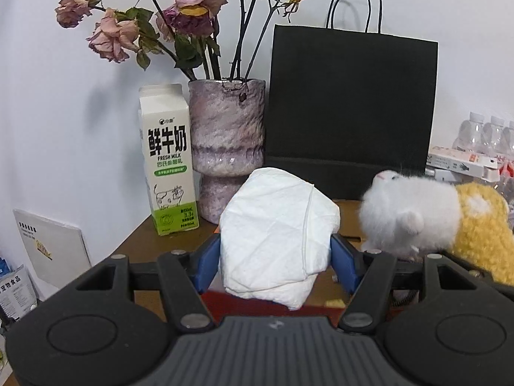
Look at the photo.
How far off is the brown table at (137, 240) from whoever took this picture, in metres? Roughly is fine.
0.40

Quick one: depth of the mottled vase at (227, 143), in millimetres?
407

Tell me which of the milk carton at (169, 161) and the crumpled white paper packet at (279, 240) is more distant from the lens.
milk carton

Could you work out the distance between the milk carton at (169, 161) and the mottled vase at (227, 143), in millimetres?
93

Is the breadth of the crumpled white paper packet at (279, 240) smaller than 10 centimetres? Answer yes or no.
Yes

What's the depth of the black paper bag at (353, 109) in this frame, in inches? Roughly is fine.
15

